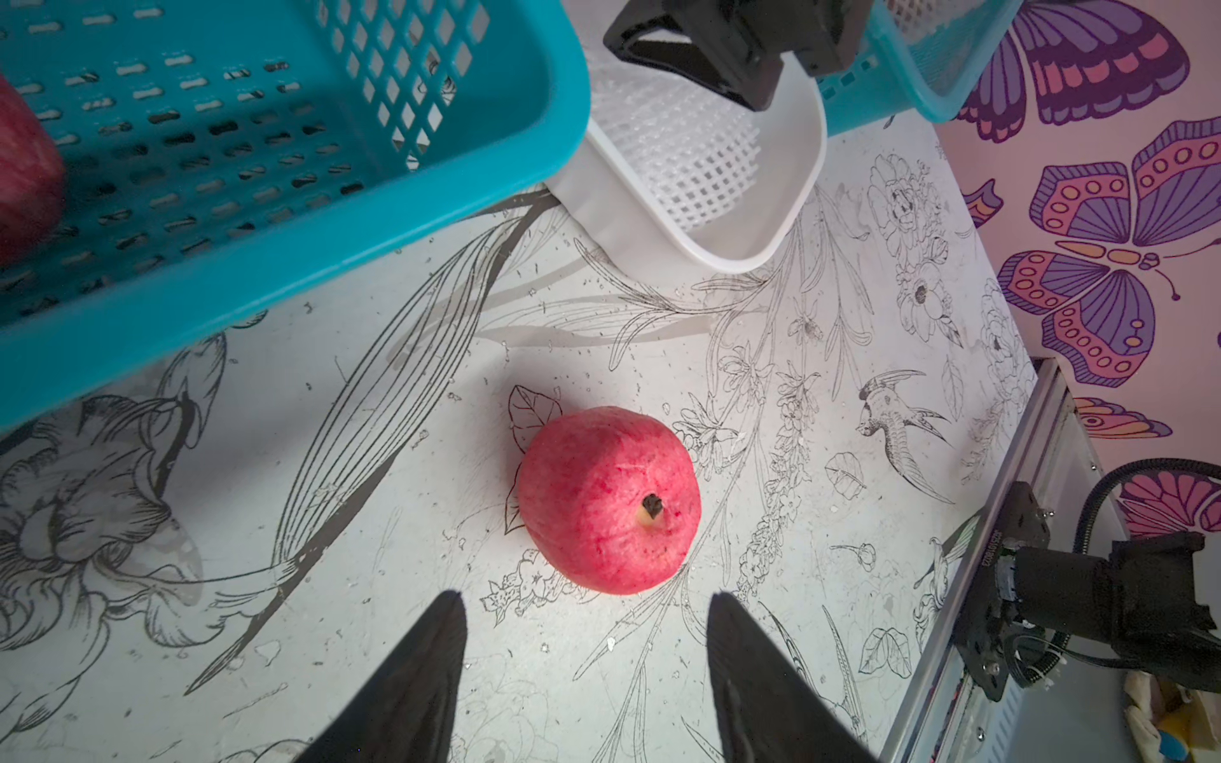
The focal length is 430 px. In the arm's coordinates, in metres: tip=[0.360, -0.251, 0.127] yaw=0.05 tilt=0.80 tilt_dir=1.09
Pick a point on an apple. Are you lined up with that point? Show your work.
Apple: pixel (608, 488)
Spot straight below the gripper: (475, 540)
Offset right in the image ≈ 0.031 m
Offset up in the image ≈ 0.023 m
Image right, in the arm's axes = (cos(yaw), sin(yaw)) = (cos(0.05), sin(0.05)) = (0.999, 0.050)
Image up, in the arm's axes = (-sin(yaw), cos(yaw)) = (-0.050, 0.999)
Move = offset right · image right + offset up · image up = 0.031 · (0.999, 0.050) + 0.023 · (-0.050, 0.999) = (0.030, 0.025) m
Goal = tip + move = (0.360, -0.251) + (0.030, 0.025) = (0.390, -0.226) m
Length of the move = √(0.030² + 0.025²) = 0.039 m
Lined up (within 0.02 m)? 0.039 ≥ 0.02, so no
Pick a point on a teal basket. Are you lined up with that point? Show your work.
Teal basket: pixel (273, 136)
Spot straight below the gripper: (475, 540)
Offset right in the image ≈ -0.091 m
Offset up in the image ≈ 0.157 m
Image right, in the arm's axes = (cos(yaw), sin(yaw)) = (cos(0.05), sin(0.05)) = (0.999, 0.050)
Image up, in the arm's axes = (-sin(yaw), cos(yaw)) = (-0.050, 0.999)
Move = offset right · image right + offset up · image up = -0.091 · (0.999, 0.050) + 0.157 · (-0.050, 0.999) = (-0.099, 0.152) m
Goal = tip + move = (0.360, -0.251) + (-0.099, 0.152) = (0.261, -0.099) m
Length of the move = √((-0.099)² + 0.152²) = 0.181 m
Lined up (within 0.02 m)? 0.181 ≥ 0.02, so no
